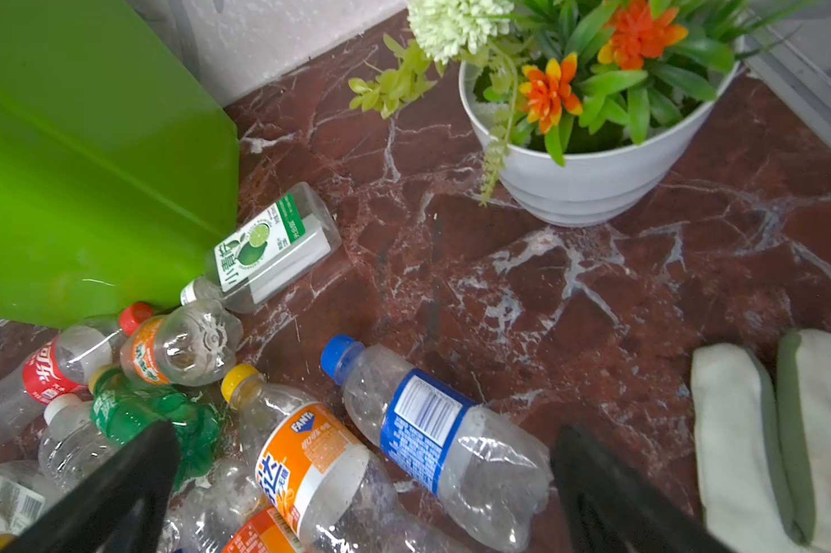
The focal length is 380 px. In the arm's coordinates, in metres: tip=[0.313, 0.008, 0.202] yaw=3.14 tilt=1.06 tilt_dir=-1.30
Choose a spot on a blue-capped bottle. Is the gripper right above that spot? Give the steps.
Blue-capped bottle: at (477, 460)
Going straight down, the gripper lands at: (469, 448)
Offset right in the picture ~ 0.003 m
Offset up in the picture ~ -0.005 m
Picture right, in the arm's axes = (cos(yaw), sin(yaw)) = (cos(3.14), sin(3.14)) = (-1.000, 0.002)
Picture up, in the arm's axes = (-sin(yaw), cos(yaw)) = (-0.002, -1.000)
Move = offset right * picture right + offset up * picture up = 0.003 * (-1.000, 0.002) + (-0.005) * (-0.002, -1.000) = (-0.003, 0.005) m
Goal = tip + move = (0.313, 0.008) + (-0.003, 0.005) = (0.310, 0.013) m
Distance to move = sqrt((-0.003)**2 + 0.005**2) = 0.006 m
Lined up (within 0.02 m)? 0.006 < 0.02, so yes
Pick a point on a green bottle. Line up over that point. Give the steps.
Green bottle: at (126, 408)
Going straight down, the gripper lands at: (469, 448)
Offset right in the picture ~ -0.267 m
Offset up in the picture ~ 0.031 m
Picture right, in the arm's axes = (cos(yaw), sin(yaw)) = (cos(3.14), sin(3.14)) = (-1.000, 0.002)
Picture up, in the arm's axes = (-sin(yaw), cos(yaw)) = (-0.002, -1.000)
Move = offset right * picture right + offset up * picture up = -0.267 * (-1.000, 0.002) + 0.031 * (-0.002, -1.000) = (0.267, -0.032) m
Goal = tip + move = (0.313, 0.008) + (0.267, -0.032) = (0.580, -0.024) m
Distance to move = sqrt(0.267**2 + (-0.032)**2) = 0.269 m
Lined up already (within 0.02 m)? 0.269 >= 0.02, so no
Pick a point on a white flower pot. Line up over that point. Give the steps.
White flower pot: at (578, 194)
Going straight down, the gripper lands at: (469, 448)
Offset right in the picture ~ 0.083 m
Offset up in the picture ~ 0.115 m
Picture right, in the arm's axes = (cos(yaw), sin(yaw)) = (cos(3.14), sin(3.14)) = (-1.000, 0.002)
Picture up, in the arm's axes = (-sin(yaw), cos(yaw)) = (-0.002, -1.000)
Move = offset right * picture right + offset up * picture up = 0.083 * (-1.000, 0.002) + 0.115 * (-0.002, -1.000) = (-0.083, -0.115) m
Goal = tip + move = (0.313, 0.008) + (-0.083, -0.115) = (0.230, -0.107) m
Distance to move = sqrt((-0.083)**2 + (-0.115)**2) = 0.142 m
Lined up already (within 0.02 m)? 0.142 >= 0.02, so no
